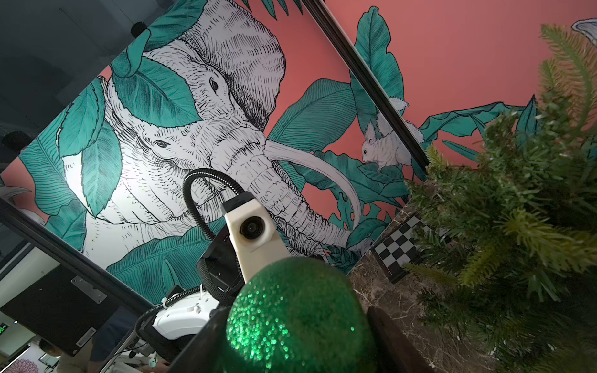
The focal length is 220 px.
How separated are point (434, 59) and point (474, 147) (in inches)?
10.70

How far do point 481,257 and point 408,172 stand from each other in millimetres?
750

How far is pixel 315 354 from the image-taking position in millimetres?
65

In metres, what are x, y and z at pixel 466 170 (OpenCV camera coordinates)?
(0.162, -0.014, 0.212)

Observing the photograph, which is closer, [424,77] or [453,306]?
[453,306]

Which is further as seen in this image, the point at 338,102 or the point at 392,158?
the point at 392,158

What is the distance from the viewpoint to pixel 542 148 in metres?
0.157

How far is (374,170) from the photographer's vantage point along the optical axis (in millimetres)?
815

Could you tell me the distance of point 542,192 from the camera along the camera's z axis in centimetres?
15.8

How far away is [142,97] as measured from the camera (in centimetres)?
60.5

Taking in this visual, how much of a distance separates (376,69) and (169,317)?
0.811 meters

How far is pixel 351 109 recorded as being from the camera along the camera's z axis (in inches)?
30.29

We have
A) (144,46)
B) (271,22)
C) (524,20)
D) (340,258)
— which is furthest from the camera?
(340,258)

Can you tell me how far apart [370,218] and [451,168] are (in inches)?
25.20

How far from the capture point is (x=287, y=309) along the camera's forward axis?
0.070 meters

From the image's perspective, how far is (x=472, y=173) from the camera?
208 millimetres

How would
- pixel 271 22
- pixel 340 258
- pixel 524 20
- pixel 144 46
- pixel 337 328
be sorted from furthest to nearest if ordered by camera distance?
pixel 340 258 > pixel 271 22 > pixel 144 46 > pixel 524 20 > pixel 337 328

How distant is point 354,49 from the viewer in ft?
2.377

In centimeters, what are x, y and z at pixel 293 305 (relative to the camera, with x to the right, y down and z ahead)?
(-0.2, 3.7, 7.1)

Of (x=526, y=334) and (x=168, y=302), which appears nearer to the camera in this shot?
(x=526, y=334)

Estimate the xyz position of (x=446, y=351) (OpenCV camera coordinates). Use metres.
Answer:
(0.289, 0.302, 0.419)

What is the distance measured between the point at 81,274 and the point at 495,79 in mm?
1127

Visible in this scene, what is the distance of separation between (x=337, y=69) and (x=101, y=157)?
2.462 ft
